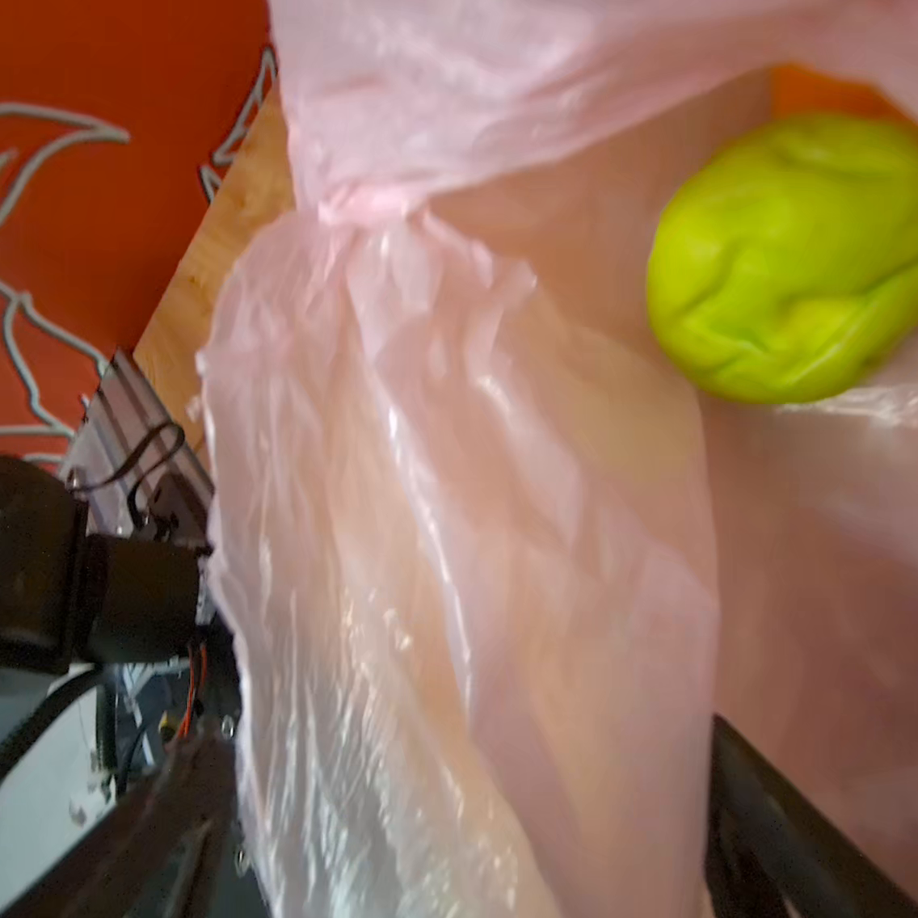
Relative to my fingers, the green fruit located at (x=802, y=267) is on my right.
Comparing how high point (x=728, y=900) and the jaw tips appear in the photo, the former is lower.
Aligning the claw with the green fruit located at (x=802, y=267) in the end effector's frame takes 7.6 cm right and 6.5 cm up.
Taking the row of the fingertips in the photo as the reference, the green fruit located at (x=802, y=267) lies above it.
